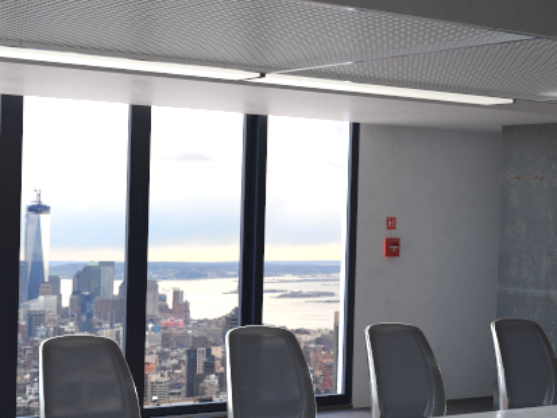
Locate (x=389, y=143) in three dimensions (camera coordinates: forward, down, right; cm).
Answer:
(1110, -59, 99)

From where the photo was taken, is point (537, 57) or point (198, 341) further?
point (198, 341)

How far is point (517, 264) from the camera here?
1059 centimetres

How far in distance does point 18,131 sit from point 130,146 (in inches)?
39.5

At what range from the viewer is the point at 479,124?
10698 mm

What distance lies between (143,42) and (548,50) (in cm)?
140

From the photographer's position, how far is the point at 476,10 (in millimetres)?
3648

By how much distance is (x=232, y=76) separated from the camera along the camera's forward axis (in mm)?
6397

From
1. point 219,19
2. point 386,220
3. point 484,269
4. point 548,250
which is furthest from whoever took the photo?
point 484,269

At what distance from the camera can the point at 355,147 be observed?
10.9 meters

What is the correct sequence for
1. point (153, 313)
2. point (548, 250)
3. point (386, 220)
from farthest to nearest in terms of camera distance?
1. point (386, 220)
2. point (548, 250)
3. point (153, 313)

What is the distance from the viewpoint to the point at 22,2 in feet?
11.1

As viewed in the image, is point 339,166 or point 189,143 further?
point 339,166

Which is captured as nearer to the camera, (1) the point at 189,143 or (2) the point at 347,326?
(1) the point at 189,143

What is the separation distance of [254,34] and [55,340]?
1845mm

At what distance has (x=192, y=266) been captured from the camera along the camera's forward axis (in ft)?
32.3

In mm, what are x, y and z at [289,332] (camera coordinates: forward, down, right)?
(6011, 615, 50)

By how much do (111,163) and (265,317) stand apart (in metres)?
1.98

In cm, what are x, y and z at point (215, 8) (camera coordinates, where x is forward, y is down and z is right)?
(348, -58, -18)

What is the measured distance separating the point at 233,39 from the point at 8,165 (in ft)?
16.4

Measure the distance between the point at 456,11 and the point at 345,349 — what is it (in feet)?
24.5

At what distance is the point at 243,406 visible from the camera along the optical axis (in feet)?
18.7

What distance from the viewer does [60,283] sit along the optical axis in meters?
9.06
